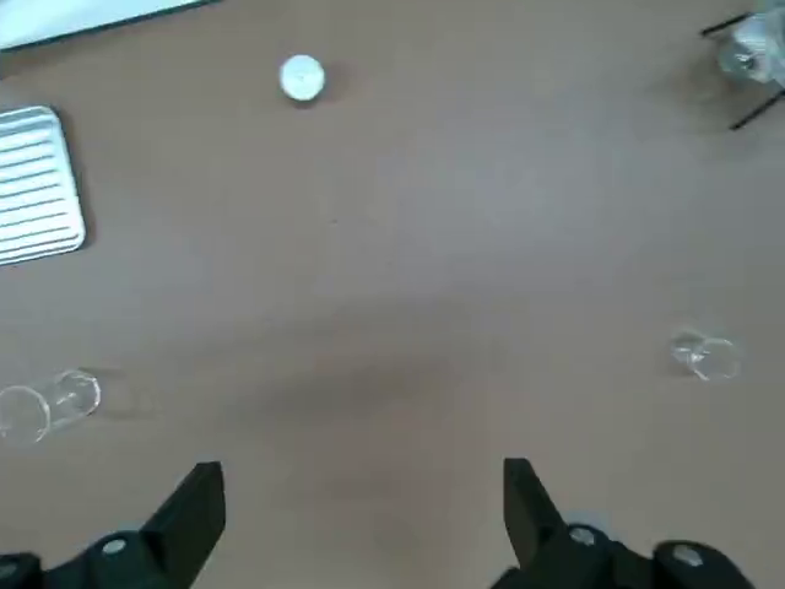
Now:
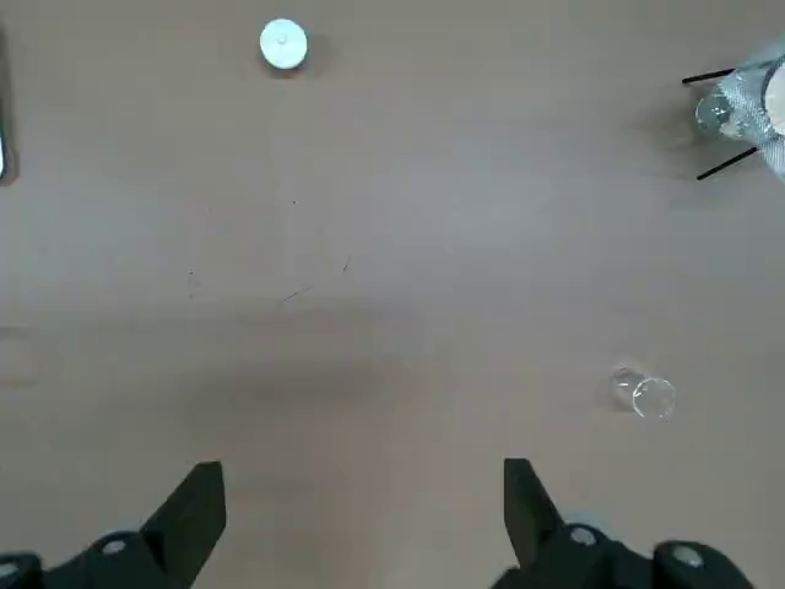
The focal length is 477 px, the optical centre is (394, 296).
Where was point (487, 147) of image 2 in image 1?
[507, 138]
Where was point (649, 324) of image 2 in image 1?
[701, 285]
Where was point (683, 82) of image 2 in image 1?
[703, 34]
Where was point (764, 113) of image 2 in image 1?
out of view
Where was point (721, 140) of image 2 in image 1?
[753, 86]
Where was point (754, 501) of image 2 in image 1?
out of view
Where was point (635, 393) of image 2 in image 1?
[696, 357]
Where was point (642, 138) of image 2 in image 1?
[664, 99]
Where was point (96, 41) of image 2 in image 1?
[143, 108]
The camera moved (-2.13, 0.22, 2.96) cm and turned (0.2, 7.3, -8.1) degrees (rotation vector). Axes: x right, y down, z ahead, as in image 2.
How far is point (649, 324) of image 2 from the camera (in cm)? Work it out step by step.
Same point in image 1: (701, 285)
Lens distortion: small
With the camera's turn undone = (701, 285) rotated by (-0.2, -7.3, 8.1) degrees = (620, 324)
Disparity in x = 620 - 649 = -29 px
Pixels from centre = 620 - 394 = 226 px
Depth = (focal length * move right - pixels from centre * move ahead) / disparity = (477 * (-2.13) - 226 * 2.96) / (-29) = (-1016.01 - 668.96) / (-29) = -1684.97 / (-29) = 58.1 cm
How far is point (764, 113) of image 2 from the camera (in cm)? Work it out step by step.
Same point in image 1: out of view, so can't triangulate
Depth by eye ≈ 46.2 cm
